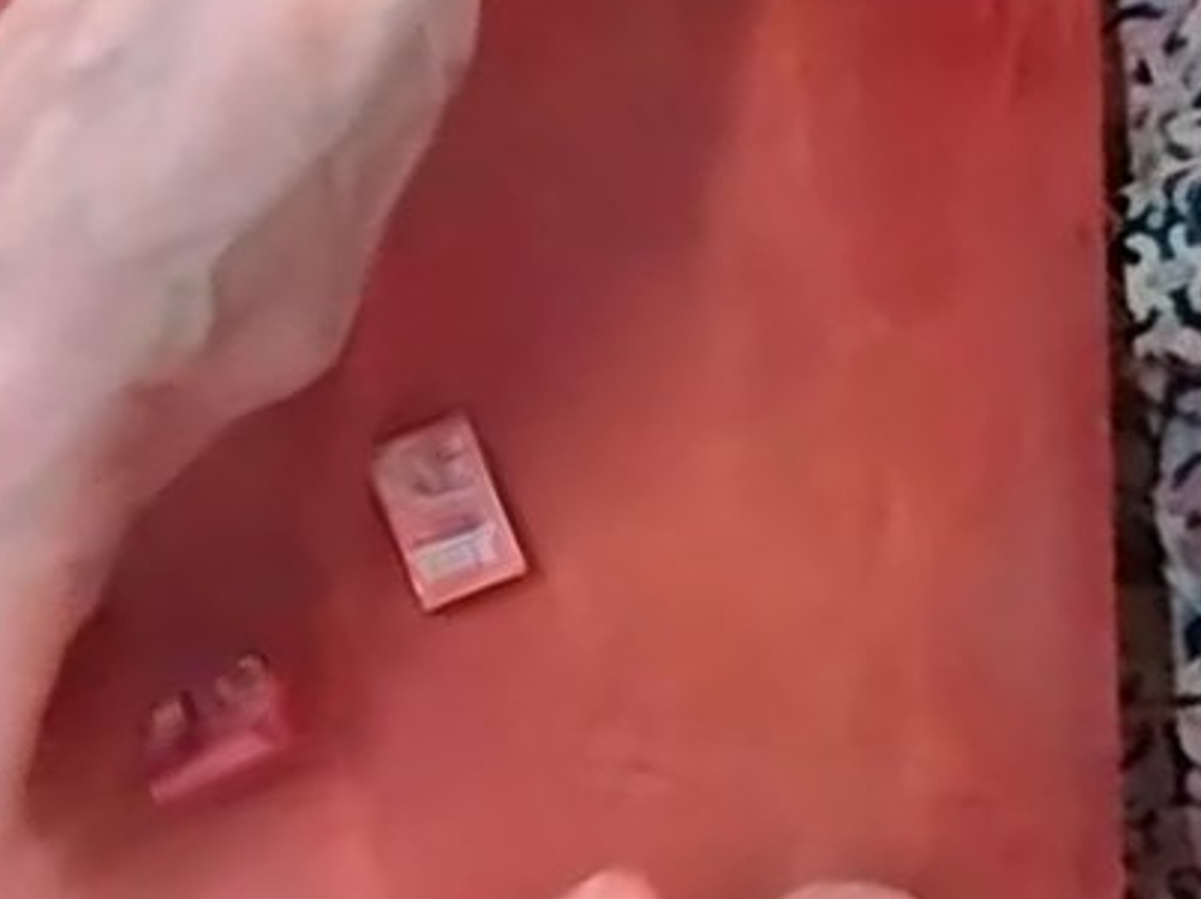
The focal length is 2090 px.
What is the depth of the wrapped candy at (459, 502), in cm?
30.7
